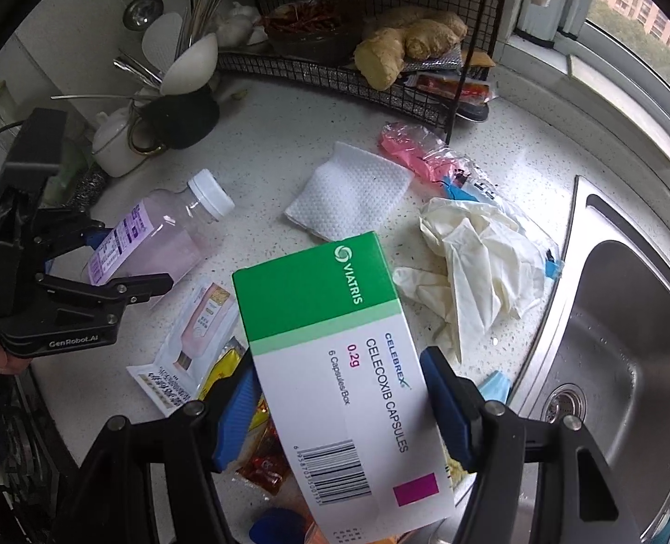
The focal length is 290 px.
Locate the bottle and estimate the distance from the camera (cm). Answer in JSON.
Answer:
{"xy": [156, 235], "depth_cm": 15.8}

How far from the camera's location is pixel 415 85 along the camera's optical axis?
20.3 centimetres

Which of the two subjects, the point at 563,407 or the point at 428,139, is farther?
the point at 563,407

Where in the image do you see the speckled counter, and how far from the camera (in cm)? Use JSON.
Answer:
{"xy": [268, 146], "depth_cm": 26.6}

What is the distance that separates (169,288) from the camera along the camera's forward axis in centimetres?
19.1

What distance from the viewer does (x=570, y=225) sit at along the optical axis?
198mm

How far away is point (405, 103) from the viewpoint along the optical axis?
226mm

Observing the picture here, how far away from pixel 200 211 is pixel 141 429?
151mm

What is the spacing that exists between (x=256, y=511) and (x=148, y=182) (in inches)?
14.18

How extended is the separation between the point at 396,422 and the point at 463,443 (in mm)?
27

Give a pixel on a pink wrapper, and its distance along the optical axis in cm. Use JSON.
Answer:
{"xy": [417, 151], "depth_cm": 21.9}

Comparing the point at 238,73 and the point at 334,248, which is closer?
the point at 334,248

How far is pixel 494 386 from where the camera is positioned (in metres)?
0.164

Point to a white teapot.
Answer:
(114, 146)

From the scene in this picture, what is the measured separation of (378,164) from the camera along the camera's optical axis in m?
0.227

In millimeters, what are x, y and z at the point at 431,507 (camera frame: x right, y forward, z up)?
(36, 75, -89)

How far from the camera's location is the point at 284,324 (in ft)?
0.303

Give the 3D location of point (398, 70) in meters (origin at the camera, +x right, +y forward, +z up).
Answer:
(0.049, 0.182, 0.161)

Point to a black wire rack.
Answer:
(342, 77)

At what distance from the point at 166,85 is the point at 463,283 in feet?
0.879

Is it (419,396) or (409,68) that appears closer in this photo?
(419,396)

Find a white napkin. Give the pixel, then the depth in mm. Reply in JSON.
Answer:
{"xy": [347, 193], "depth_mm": 227}

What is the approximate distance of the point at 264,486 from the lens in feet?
0.543
